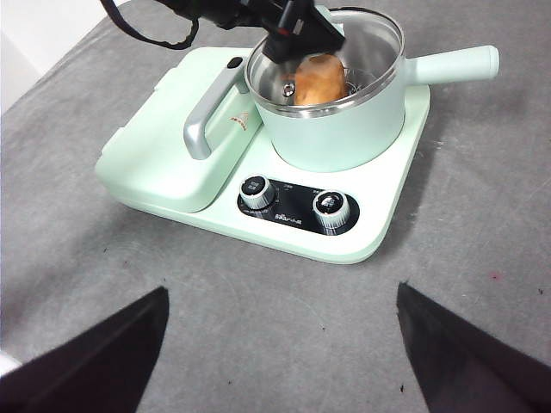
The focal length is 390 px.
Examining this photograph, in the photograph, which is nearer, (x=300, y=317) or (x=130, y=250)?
(x=300, y=317)

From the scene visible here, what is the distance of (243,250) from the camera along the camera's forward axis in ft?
1.48

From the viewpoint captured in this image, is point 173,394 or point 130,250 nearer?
point 173,394

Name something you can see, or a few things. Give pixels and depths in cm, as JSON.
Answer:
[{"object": "potato", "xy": [318, 78], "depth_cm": 37.6}]

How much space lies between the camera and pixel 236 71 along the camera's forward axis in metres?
0.44

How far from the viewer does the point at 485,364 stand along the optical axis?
7.7cm

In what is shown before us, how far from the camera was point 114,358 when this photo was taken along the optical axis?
0.09 metres

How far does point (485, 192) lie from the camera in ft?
1.34

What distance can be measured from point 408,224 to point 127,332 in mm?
360

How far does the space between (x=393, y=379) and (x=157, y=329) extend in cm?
27.9

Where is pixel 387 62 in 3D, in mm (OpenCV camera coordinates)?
(102, -138, 377)

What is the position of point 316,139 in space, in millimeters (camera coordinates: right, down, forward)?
(33, -63, 374)

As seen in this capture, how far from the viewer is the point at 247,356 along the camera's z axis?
1.234 feet

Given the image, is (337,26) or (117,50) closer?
(337,26)

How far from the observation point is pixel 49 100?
79.8cm

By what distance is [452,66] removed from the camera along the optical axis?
0.37 meters

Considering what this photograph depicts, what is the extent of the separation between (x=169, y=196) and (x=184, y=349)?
6.31 inches

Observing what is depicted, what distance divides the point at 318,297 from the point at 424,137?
0.24 meters
